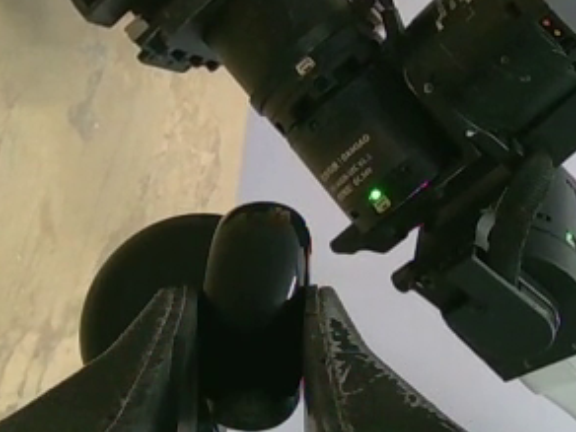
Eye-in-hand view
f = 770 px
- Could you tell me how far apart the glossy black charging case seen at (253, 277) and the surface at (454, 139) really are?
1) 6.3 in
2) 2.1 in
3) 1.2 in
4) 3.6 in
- 1
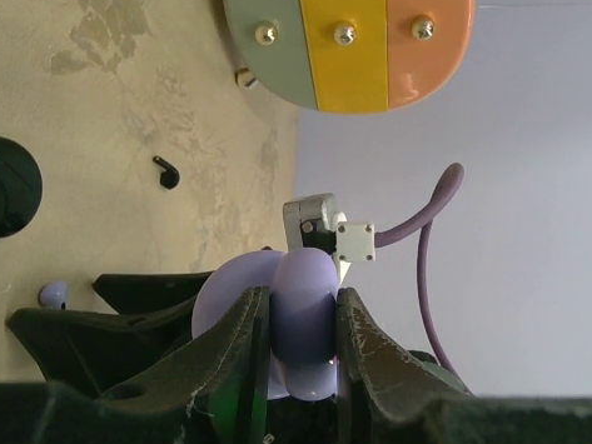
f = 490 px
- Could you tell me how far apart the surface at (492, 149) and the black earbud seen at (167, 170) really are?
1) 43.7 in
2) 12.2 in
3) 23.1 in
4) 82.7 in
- 3
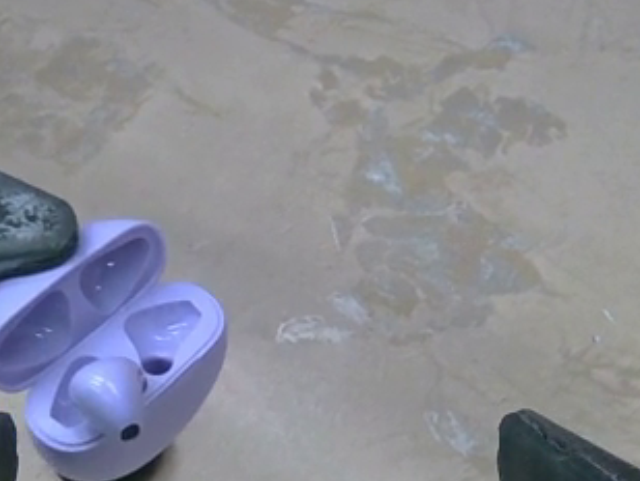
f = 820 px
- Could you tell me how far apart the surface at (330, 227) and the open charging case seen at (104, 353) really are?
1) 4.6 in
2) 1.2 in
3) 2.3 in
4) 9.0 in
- 4
